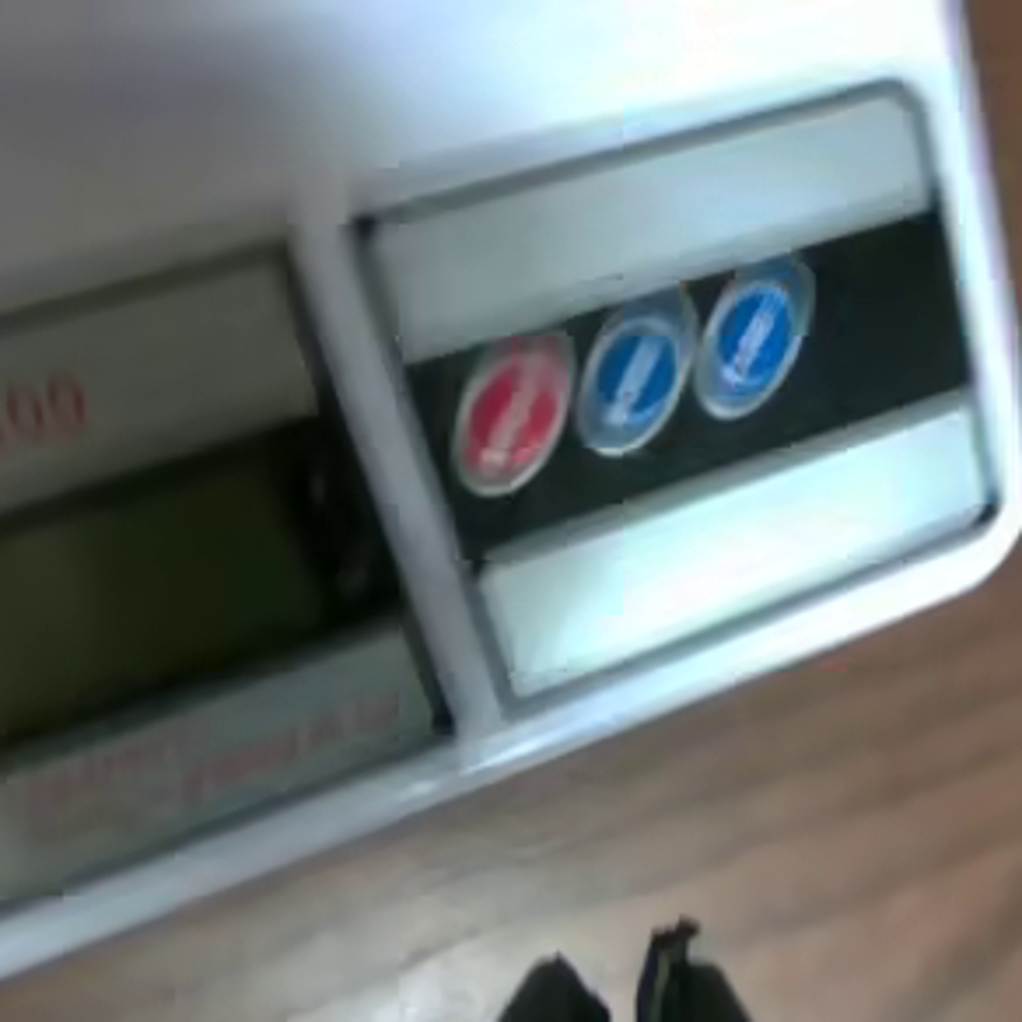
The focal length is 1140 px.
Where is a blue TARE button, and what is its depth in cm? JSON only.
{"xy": [757, 320], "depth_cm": 12.8}
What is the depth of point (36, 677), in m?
0.111
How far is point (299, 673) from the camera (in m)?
0.120
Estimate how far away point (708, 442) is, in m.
0.129
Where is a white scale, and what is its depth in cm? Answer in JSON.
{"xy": [229, 404], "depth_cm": 11.2}
